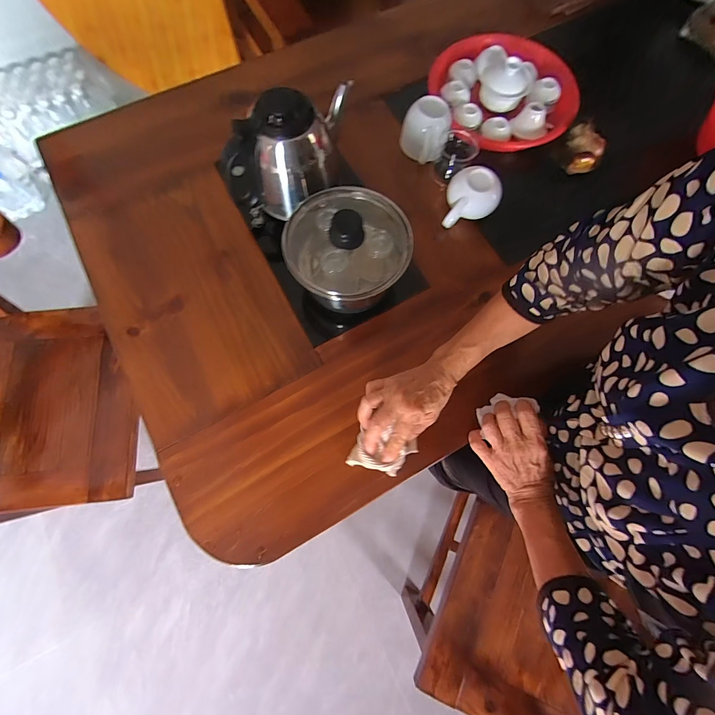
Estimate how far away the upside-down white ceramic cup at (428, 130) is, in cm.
54.3
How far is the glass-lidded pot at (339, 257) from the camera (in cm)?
44.4
